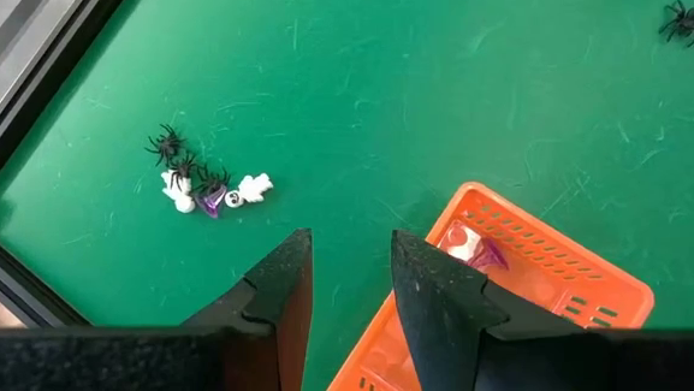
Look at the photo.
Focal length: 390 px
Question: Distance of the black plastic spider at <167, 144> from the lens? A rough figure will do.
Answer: 12 inches

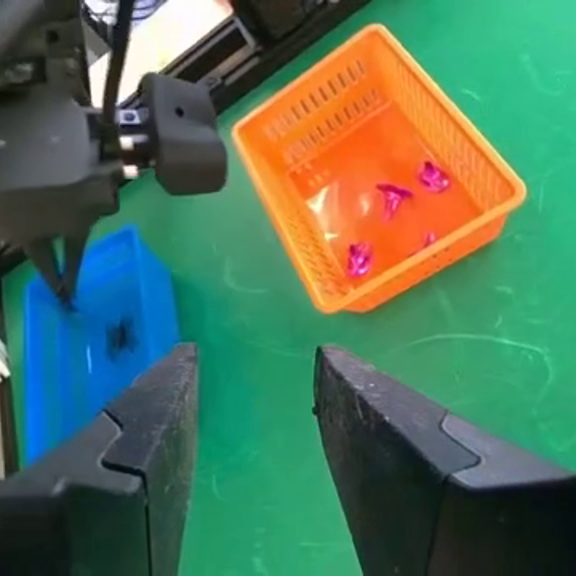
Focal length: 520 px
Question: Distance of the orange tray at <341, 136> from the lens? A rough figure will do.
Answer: 14 inches

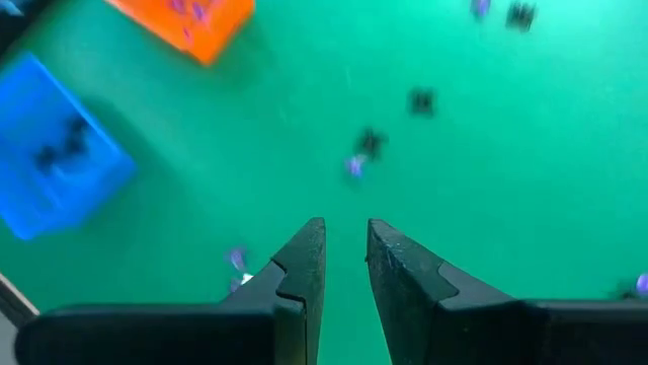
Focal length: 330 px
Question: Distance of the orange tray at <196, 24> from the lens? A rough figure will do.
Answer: 12 inches

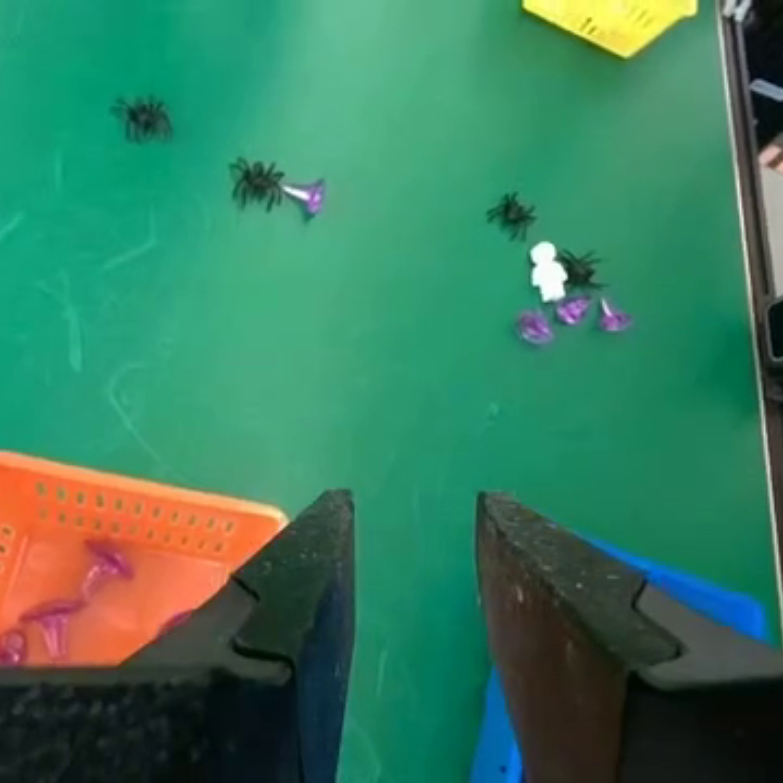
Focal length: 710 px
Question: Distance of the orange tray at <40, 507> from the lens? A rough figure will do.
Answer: 10 inches

